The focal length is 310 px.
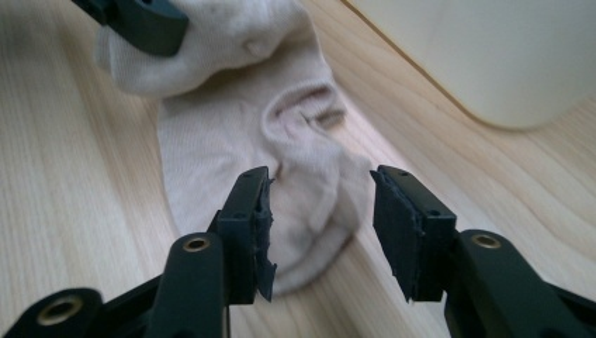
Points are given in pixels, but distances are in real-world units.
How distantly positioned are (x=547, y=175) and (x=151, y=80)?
166 mm

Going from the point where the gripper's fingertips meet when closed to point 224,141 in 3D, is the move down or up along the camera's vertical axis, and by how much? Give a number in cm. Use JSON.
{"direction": "up", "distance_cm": 1.8}

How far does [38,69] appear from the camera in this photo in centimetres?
17.6

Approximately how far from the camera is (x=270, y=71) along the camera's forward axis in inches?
5.22

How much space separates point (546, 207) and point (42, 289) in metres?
0.20

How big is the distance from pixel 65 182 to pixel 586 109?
24.9 centimetres

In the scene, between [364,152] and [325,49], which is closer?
[364,152]

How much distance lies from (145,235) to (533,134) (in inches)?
7.06

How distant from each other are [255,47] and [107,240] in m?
0.10

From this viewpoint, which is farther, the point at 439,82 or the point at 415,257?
the point at 439,82

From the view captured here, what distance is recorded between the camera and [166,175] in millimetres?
131

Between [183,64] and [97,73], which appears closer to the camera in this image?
[183,64]

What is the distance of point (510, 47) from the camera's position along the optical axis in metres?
0.11

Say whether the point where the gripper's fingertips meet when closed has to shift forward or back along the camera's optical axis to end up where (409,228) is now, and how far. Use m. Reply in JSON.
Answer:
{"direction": "back", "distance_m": 0.041}

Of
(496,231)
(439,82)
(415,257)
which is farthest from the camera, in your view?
(439,82)

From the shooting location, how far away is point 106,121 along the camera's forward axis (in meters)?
0.16

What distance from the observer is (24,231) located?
13.1cm

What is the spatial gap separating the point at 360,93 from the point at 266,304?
0.355 feet

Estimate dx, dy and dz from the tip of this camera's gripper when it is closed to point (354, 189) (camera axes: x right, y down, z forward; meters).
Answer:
(0.012, 0.001, 0.001)

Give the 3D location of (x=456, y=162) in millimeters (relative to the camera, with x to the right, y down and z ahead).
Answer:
(71, -3, 136)

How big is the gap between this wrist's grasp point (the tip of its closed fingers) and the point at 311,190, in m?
0.008

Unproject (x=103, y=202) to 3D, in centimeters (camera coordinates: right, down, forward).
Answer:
(-8.7, 1.5, 13.6)

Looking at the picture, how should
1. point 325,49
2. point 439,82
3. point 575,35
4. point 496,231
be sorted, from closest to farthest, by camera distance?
1. point 575,35
2. point 496,231
3. point 439,82
4. point 325,49

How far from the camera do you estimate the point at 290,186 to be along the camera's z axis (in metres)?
0.11

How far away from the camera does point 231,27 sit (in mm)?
102

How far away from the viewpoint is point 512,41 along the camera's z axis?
106 millimetres

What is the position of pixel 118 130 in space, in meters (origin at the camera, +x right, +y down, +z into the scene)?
(-0.090, -0.019, 0.153)
